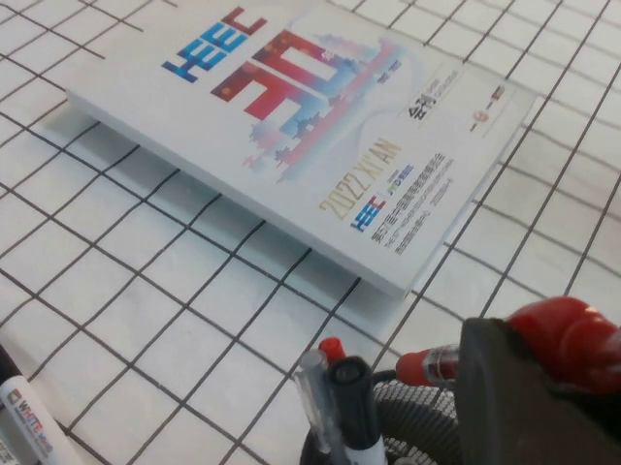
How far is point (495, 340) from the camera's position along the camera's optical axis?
102 millimetres

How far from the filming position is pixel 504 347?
0.328 feet

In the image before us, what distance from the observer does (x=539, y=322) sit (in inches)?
4.19

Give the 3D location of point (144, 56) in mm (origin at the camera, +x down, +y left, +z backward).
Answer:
(-142, 123, -456)

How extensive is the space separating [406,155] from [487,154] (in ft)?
0.191

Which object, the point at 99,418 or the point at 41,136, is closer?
the point at 99,418

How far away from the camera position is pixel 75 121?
1.490ft

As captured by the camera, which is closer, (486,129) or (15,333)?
(15,333)

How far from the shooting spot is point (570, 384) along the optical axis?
0.336 ft

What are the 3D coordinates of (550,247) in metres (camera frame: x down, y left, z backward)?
(0.005, -0.172, -0.413)

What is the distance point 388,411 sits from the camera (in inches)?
10.77

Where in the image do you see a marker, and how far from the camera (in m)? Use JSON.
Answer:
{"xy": [30, 426], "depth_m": 0.305}

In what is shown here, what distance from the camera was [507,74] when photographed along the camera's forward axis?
52.2 centimetres

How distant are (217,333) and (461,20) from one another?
39.3 cm

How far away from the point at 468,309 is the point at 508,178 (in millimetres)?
124

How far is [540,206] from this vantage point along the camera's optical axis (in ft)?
1.426

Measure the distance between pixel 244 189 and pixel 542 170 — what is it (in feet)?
0.769
